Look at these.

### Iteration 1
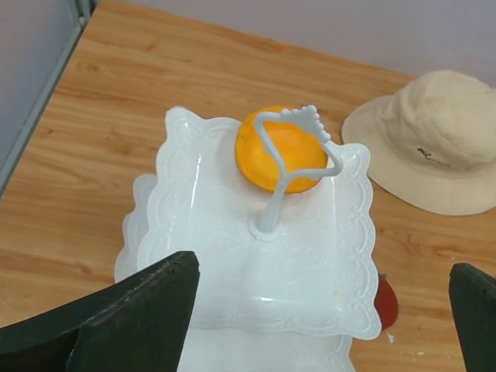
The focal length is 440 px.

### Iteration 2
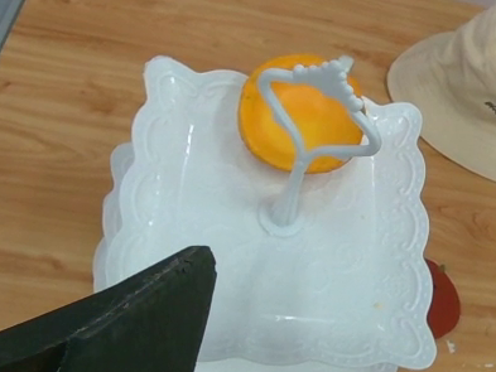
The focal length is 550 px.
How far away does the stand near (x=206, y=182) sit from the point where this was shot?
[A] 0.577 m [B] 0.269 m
[B]
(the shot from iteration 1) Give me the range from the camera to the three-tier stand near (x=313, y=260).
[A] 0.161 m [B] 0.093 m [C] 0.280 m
[C]
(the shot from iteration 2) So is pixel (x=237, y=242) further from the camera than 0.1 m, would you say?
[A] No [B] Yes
[B]
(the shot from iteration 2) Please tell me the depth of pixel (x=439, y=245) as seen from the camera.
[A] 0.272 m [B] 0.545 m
[B]
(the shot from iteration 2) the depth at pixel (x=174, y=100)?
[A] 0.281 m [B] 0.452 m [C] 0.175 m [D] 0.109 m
[A]
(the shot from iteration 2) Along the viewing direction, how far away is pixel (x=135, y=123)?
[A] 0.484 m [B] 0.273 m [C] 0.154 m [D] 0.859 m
[B]
